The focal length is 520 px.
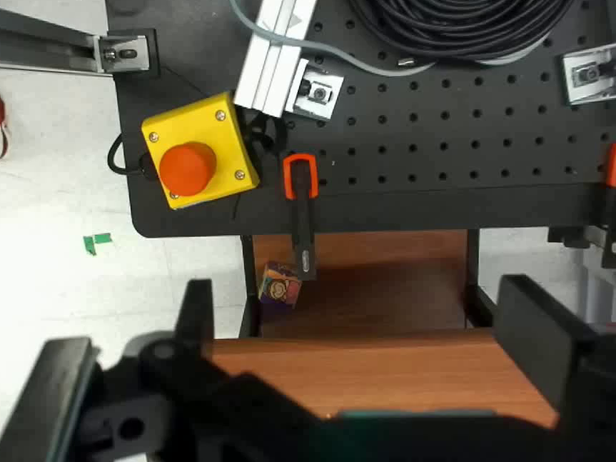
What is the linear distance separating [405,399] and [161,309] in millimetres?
902

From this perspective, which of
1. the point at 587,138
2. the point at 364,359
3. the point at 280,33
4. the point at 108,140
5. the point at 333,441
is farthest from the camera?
the point at 108,140

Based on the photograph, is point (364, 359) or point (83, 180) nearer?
point (364, 359)

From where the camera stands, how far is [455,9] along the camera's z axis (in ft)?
1.336

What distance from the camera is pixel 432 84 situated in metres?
0.439

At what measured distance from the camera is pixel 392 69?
43.6cm

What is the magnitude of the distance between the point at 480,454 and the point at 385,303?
3.638 feet

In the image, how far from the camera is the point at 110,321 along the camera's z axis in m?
1.298

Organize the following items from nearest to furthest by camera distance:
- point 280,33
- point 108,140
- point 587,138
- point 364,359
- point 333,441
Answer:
point 333,441 < point 280,33 < point 587,138 < point 364,359 < point 108,140

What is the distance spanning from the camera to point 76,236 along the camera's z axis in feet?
4.064

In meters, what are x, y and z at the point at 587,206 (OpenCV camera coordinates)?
(0.239, -0.021, 0.472)

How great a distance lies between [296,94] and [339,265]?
772 millimetres

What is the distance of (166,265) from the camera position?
4.119 ft

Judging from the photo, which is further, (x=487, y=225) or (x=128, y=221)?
(x=128, y=221)

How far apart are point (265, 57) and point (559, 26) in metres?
0.228

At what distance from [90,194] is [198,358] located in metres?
1.212

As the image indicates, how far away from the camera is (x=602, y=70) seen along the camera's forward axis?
42.9 cm

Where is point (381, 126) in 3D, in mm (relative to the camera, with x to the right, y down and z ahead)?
(61, -87, 448)

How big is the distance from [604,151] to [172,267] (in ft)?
3.278

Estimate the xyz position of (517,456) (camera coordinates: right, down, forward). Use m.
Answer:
(0.034, 0.037, 0.088)

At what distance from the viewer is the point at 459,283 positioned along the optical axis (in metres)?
1.177

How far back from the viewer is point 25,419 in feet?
0.288

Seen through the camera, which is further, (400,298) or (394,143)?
(400,298)
